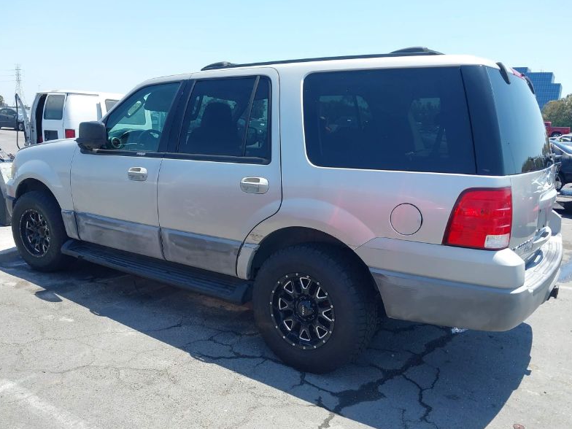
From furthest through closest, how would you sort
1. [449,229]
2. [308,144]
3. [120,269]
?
[120,269] → [308,144] → [449,229]

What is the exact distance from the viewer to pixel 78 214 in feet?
15.9

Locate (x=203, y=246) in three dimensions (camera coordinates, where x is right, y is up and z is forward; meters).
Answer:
(-0.65, -0.26, 3.91)

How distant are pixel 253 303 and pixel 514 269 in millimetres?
1779

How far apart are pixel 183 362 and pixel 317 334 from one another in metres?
1.00

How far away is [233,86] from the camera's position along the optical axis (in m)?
3.90

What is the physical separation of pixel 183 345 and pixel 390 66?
2520mm

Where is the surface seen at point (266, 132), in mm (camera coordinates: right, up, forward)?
(-140, 591, 3587)

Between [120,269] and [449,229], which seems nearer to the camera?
[449,229]

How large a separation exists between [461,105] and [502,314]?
3.99 feet

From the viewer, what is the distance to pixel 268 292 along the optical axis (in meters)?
3.53

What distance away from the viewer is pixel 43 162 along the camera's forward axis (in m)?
5.09

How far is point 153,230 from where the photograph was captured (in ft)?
13.9

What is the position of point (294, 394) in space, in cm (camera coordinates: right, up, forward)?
(5, -116, 319)

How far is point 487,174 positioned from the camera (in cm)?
278

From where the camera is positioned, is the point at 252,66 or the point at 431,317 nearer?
the point at 431,317

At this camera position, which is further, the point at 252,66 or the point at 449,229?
the point at 252,66

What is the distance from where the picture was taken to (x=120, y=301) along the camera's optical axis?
470 centimetres

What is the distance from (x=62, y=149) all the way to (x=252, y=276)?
2.56 m

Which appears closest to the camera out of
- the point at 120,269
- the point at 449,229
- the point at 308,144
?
the point at 449,229

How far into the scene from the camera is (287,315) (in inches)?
138

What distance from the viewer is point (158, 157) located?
4.17 m

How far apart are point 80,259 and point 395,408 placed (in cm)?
366
